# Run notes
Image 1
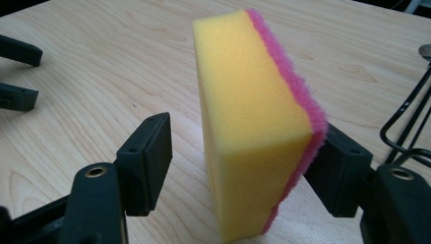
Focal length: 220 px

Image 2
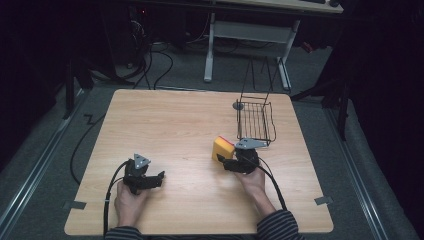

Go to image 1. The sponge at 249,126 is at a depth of 0.058 m.
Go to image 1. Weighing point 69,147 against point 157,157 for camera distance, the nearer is point 157,157.
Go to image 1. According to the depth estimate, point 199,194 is 0.156 m from the camera.
